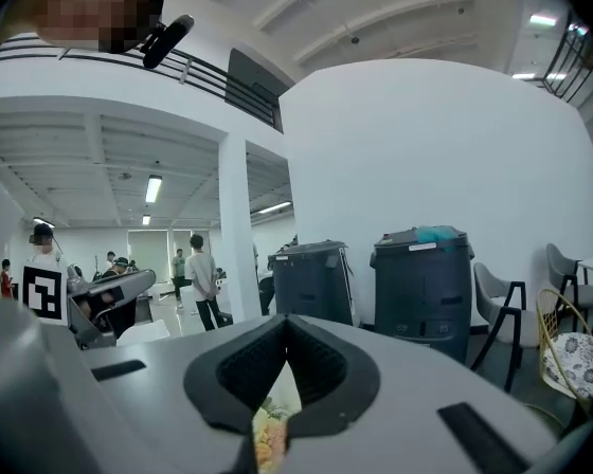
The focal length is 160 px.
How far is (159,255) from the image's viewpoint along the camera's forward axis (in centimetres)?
405.4

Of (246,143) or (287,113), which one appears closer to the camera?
(246,143)

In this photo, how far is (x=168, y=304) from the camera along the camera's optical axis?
3.60m

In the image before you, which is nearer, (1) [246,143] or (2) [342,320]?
(2) [342,320]

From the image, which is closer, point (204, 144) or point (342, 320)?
point (342, 320)

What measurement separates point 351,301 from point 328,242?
53.1 cm

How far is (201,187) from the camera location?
294.5 centimetres

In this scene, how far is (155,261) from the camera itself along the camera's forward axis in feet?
12.93

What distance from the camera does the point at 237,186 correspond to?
4.834ft

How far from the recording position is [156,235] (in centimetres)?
403.0

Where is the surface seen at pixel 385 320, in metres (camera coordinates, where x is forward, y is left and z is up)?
(0.819, -0.529, -0.486)

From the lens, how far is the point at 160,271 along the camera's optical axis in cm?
404.0

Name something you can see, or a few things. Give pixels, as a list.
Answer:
- flowers (272, 434)

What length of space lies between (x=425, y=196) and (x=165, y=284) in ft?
21.46

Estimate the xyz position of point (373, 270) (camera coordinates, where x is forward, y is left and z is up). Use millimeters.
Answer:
(1582, -805, -348)

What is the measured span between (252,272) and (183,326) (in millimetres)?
2354

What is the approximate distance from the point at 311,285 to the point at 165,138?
238.3cm

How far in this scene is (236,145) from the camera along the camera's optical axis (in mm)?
1512
